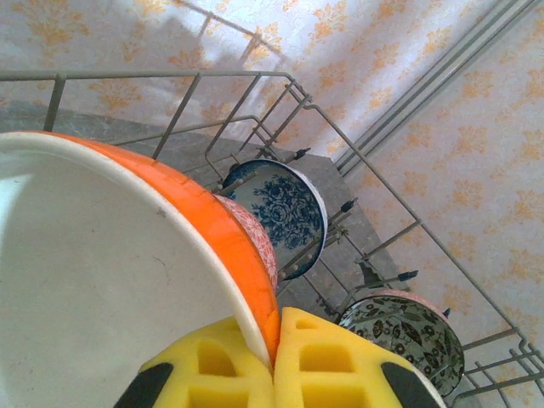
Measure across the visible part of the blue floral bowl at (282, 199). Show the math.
Real span ≈ 10.7 cm
Edge pixels: (249, 160), (317, 257)
Span in pixels = √((317 - 249)² + (257 - 160)²) = 118 px
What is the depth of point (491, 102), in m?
0.553
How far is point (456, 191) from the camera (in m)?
0.590
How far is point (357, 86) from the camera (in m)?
0.563
